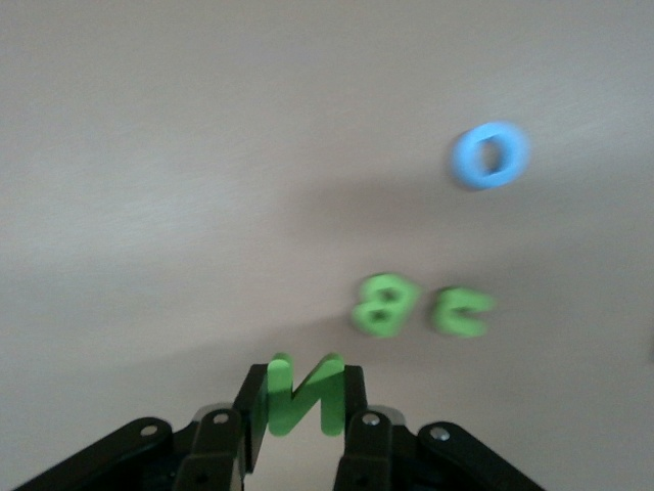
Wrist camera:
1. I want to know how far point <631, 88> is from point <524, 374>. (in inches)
6.4 inches
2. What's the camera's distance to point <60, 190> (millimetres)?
205 millimetres
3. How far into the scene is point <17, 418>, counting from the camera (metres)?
0.218 metres
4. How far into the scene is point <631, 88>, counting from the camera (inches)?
8.1 inches
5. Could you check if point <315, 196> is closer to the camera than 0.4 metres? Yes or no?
Yes
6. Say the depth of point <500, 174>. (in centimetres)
20.2 centimetres
